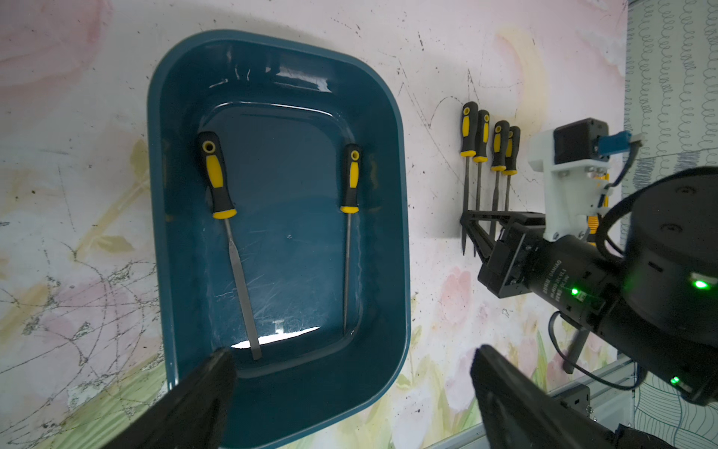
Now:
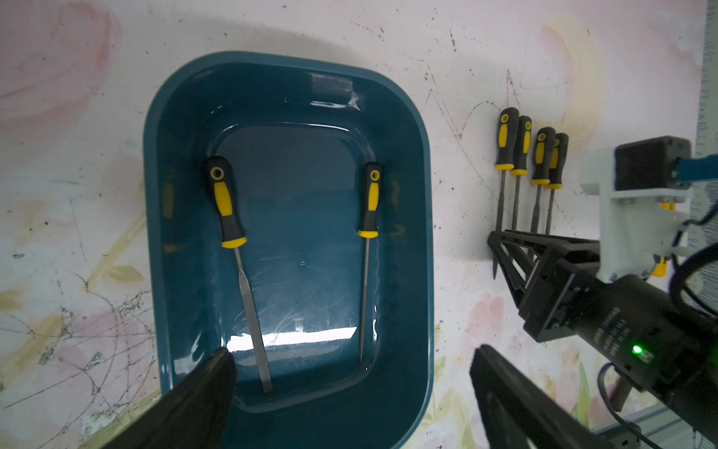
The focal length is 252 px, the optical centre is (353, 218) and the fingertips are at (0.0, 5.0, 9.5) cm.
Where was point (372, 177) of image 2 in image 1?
[352, 157]
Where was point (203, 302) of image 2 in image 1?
[195, 272]
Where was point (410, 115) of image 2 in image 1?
[385, 98]
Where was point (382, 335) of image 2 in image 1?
[364, 303]
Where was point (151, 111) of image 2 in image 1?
[154, 80]
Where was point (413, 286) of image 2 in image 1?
[391, 256]
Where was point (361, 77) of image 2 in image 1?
[342, 61]
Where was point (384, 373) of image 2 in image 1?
[366, 338]
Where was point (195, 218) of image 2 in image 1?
[187, 190]
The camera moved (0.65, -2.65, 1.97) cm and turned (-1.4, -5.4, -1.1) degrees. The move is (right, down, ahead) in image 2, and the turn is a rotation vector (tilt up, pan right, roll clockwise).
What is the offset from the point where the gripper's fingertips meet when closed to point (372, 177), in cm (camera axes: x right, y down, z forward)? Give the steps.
Same point in image 1: (352, 157)
Lens distortion: small, but non-square pixels can throw off triangulation
Depth by eye ≈ 21.9 cm
Right of the camera ≈ 1.6 cm
Down from the camera ≈ -3.4 cm
From the fingertips = (right, down, depth) - fingertips = (1.6, -3.4, 21.9) - (0.0, 5.0, 9.5) = (1.6, -8.4, 12.4) cm
Is that point where the fingertips would close? no
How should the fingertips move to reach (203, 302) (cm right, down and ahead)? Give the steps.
Same point in image 1: (195, 272)
Lens distortion: small
With the camera's turn undone = (195, 272) rotated by (1.4, 5.4, 1.1) degrees = (226, 260)
Disparity in y = 260 - 302 = -42 px
Pixels from centre = 260 - 218 = 42 px
Depth = (focal length · move down - pixels from centre · move ahead) / disparity = (252 · (-2.65) - 42 · 1.97) / (-42) = (-667.8 - 82.74) / (-42) = -750.54 / (-42) = 17.9 cm
Right of the camera ≈ -10.6 cm
Down from the camera ≈ 5.6 cm
From the fingertips = (right, down, depth) - fingertips = (-10.6, 5.6, 17.9) - (0.0, 5.0, 9.5) = (-10.6, 0.6, 8.4) cm
Is that point where the fingertips would close? no
